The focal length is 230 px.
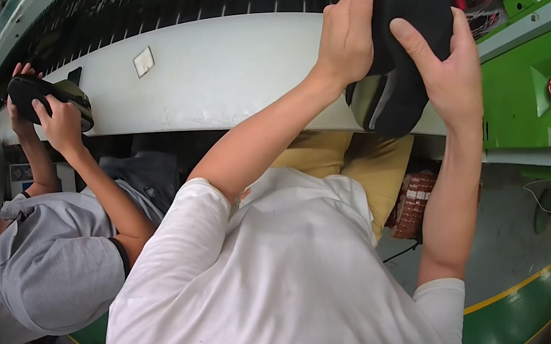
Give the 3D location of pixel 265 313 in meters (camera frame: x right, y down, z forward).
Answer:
(-0.012, 0.129, 0.179)

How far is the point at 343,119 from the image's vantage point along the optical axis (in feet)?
1.343

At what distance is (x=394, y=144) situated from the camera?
0.558 metres

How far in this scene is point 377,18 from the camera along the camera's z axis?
0.168 meters

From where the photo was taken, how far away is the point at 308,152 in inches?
20.19

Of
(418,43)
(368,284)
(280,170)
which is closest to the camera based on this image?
(418,43)

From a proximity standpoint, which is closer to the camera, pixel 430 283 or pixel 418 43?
pixel 418 43

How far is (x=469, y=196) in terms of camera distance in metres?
0.205

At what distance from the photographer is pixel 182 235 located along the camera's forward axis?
0.765 feet

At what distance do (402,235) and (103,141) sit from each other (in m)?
1.117

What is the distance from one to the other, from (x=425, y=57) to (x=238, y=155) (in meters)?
0.253

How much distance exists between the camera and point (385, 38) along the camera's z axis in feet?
0.589

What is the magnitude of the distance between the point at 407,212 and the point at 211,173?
1.907 ft

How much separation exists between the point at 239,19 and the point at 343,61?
0.289 metres

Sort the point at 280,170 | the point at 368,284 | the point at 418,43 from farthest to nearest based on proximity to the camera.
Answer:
1. the point at 280,170
2. the point at 368,284
3. the point at 418,43

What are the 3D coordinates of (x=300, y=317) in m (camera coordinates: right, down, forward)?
(0.020, 0.138, 0.184)

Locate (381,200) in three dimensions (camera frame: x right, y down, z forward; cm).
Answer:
(26.7, 7.5, 53.7)

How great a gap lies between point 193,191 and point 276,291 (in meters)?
0.166

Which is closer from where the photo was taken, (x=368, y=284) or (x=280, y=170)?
(x=368, y=284)

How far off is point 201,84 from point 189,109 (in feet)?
0.171

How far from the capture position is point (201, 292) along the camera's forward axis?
0.600 ft

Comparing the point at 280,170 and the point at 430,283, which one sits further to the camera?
the point at 280,170

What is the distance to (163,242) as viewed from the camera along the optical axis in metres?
0.221
